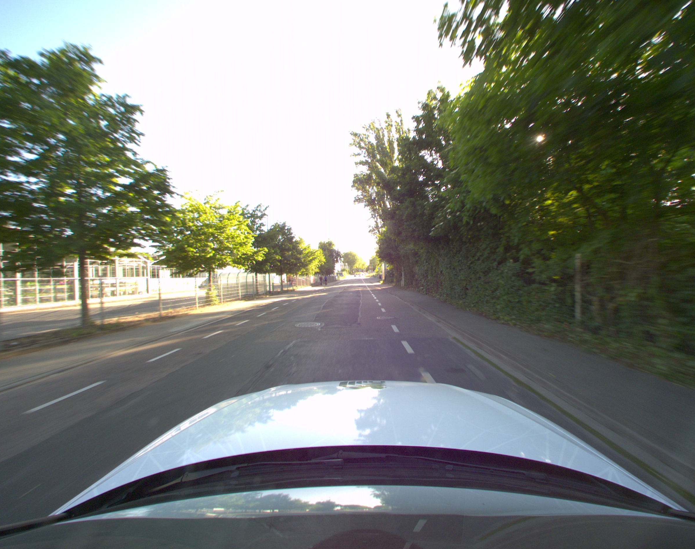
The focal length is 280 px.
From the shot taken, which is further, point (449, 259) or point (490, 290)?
point (449, 259)

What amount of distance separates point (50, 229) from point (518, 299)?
43.0 feet

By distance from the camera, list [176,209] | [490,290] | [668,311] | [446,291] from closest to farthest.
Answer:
[668,311] < [490,290] < [176,209] < [446,291]

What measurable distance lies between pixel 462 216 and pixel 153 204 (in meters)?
9.94

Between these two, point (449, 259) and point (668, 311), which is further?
point (449, 259)

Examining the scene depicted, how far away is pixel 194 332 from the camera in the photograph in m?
8.57

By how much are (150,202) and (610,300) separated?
12240mm

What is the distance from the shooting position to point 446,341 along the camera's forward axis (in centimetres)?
613

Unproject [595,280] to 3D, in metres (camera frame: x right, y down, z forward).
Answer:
(4.78, 0.13, 5.25)

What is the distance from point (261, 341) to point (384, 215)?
9.00 m

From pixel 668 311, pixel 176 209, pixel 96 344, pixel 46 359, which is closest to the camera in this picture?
pixel 668 311

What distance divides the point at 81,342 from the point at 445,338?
9.12 meters

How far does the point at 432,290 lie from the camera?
54.2 ft

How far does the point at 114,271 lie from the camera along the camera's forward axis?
113 feet

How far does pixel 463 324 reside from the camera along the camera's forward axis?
7.47m

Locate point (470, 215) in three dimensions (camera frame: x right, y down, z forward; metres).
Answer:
(3.84, -1.80, 8.60)

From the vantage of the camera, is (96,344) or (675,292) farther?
(96,344)

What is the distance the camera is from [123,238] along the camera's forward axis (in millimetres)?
9204

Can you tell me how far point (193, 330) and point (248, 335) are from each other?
2779 millimetres

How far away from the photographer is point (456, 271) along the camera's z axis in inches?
469

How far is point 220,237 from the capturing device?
1502 cm

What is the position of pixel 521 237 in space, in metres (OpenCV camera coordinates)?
(4.87, -1.03, 7.72)

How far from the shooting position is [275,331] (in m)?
7.73
